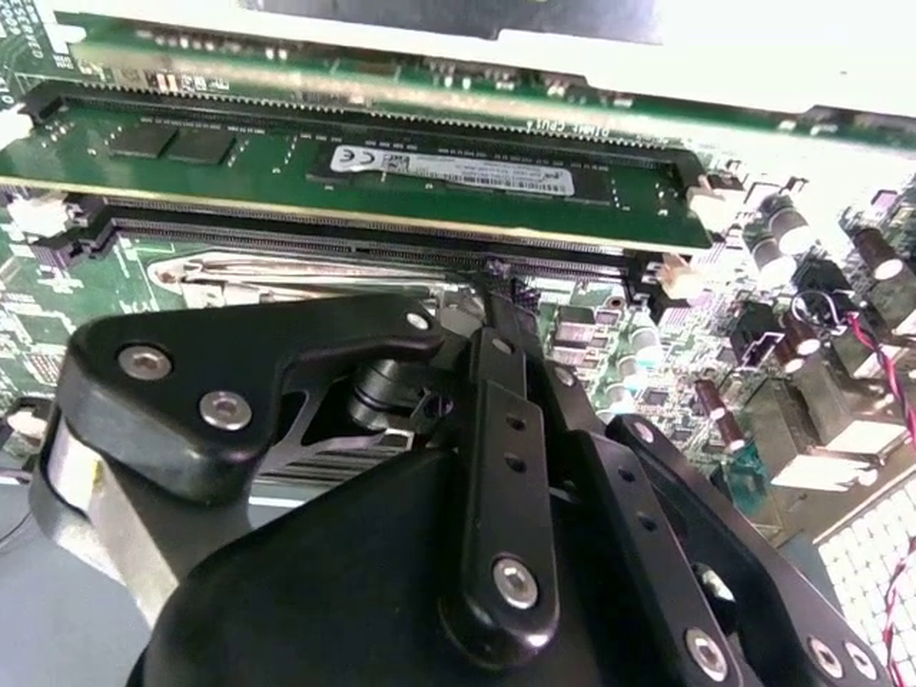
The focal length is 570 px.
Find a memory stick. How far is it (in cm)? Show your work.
Location: (431, 165)
Opposite edges: (30, 132), (690, 207)
Span in pixels = √((690 - 30)² + (207 - 132)²) = 664 px
True span ≈ 13.0 cm
Depth = focal length · true span / span in pixels = 570 · 13.0 / 664 = 11.2 cm
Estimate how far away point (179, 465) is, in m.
0.066
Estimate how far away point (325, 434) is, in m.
0.101
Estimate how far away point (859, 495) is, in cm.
17.2
